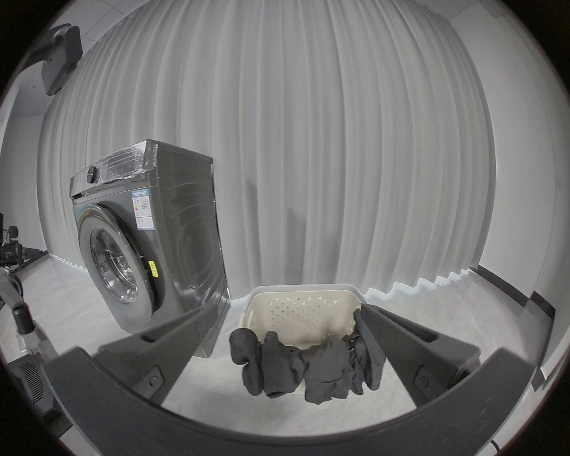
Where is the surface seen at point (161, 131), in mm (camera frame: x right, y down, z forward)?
(-705, -552, 646)

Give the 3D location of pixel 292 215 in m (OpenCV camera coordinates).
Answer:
(0.036, -0.065, 0.782)

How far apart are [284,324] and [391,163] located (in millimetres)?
921

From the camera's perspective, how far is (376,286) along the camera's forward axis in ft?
3.032

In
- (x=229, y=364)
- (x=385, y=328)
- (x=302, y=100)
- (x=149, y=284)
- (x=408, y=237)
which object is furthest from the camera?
(x=408, y=237)

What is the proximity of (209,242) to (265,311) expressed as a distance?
0.384m

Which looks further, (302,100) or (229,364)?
(302,100)

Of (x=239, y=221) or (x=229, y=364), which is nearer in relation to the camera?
(x=229, y=364)

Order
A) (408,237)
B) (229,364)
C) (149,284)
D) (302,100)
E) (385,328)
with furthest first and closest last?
(408,237), (302,100), (229,364), (149,284), (385,328)

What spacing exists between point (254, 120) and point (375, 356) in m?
0.930

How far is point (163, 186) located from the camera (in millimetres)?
352

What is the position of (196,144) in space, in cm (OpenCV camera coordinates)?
(-46.0, -43.4, 67.5)

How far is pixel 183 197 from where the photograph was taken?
0.456m

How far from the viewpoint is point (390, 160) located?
66.2cm

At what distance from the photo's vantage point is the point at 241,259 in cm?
86.2

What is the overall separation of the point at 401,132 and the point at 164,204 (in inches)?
43.25

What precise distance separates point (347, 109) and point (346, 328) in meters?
0.945

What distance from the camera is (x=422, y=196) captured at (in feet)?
2.420

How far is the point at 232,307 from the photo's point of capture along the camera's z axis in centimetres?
85.8

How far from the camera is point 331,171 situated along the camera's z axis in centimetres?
71.9

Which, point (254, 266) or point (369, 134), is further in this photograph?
point (254, 266)

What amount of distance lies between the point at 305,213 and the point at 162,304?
0.687 m

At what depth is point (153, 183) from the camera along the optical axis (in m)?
0.316
